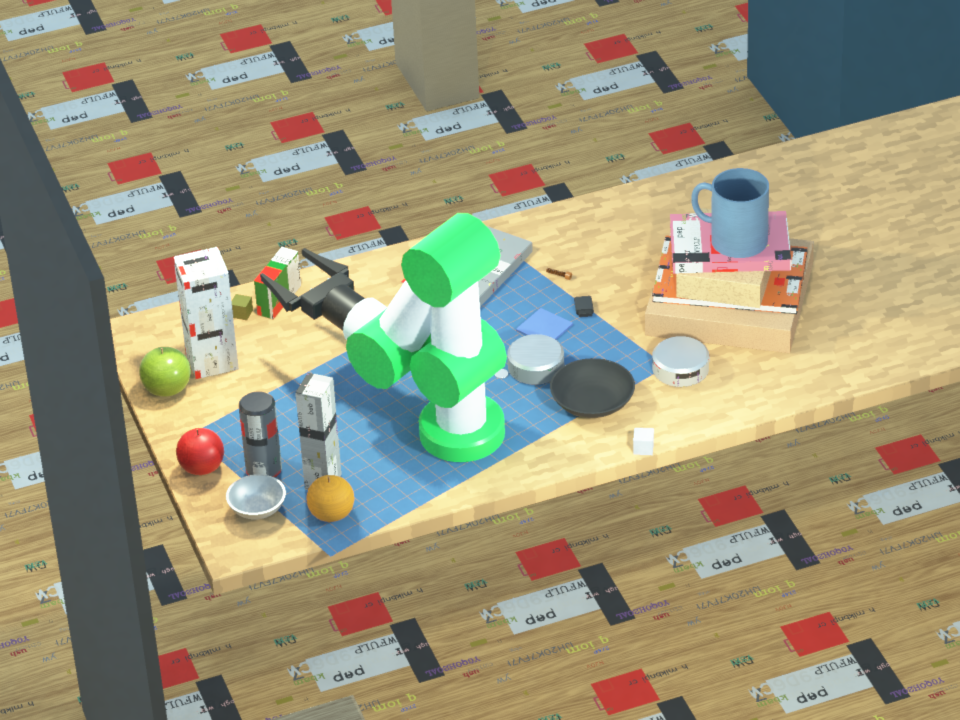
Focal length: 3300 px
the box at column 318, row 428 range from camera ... 4.69 m
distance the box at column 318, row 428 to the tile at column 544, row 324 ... 0.50 m
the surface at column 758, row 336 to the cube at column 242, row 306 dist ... 0.79 m
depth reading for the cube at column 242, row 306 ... 5.07 m
